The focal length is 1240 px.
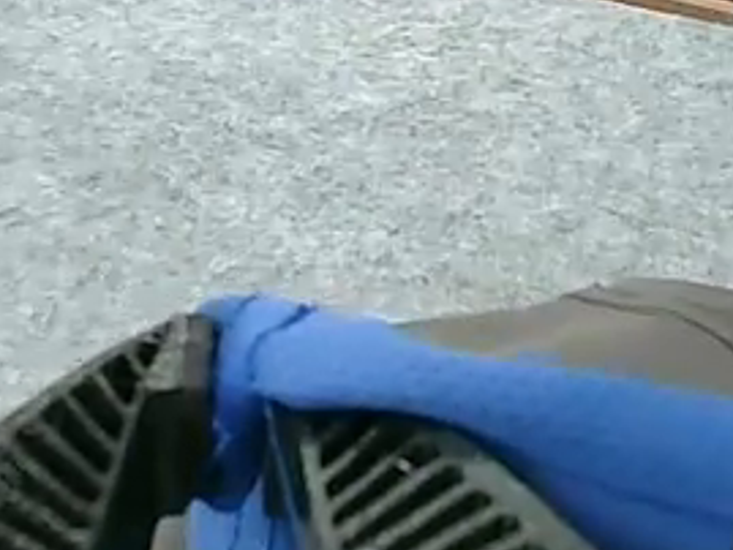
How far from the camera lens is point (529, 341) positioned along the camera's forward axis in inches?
9.96

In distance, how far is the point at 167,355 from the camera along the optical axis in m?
0.120

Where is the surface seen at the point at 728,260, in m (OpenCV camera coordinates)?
(0.091, -0.004, 0.324)

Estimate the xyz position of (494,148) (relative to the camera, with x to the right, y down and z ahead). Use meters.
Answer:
(0.036, -0.036, 0.352)

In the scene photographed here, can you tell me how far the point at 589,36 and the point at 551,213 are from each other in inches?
2.81

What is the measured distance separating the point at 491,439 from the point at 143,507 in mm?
31

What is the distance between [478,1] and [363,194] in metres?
0.086

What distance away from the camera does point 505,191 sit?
0.342m

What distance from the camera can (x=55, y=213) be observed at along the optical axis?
35.1cm

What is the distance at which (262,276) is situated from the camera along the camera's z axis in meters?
0.331

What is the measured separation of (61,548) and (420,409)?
3.4 cm

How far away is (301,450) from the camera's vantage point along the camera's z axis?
111mm

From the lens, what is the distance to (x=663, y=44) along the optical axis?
372 millimetres

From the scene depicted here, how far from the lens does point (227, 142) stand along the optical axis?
1.196 feet

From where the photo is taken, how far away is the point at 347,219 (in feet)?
1.119

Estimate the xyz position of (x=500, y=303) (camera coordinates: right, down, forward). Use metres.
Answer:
(0.034, 0.007, 0.320)

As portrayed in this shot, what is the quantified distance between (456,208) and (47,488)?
0.247 meters
